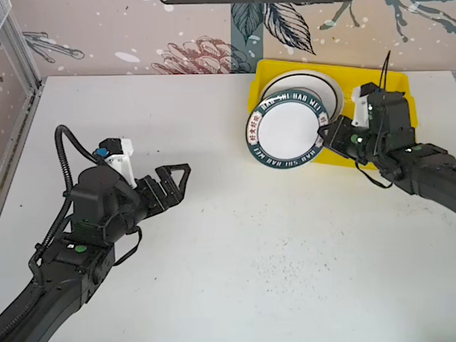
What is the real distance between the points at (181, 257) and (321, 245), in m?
0.285
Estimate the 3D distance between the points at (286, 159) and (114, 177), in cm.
40.0
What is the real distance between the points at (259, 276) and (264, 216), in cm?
13.2
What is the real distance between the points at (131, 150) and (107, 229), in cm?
17.0
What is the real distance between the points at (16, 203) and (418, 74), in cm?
106.0
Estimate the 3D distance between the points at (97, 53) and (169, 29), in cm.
21.9
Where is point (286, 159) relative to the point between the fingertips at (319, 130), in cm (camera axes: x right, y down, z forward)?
-7.0, 5.9, -0.7
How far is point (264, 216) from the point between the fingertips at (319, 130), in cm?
21.9
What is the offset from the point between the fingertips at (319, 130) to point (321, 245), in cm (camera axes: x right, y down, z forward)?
0.2, 23.4, -0.9
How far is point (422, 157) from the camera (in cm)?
68.1
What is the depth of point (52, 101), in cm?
124.1
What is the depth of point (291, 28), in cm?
119.5
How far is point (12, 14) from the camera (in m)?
1.141
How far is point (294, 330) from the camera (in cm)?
82.8
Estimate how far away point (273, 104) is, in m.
1.012
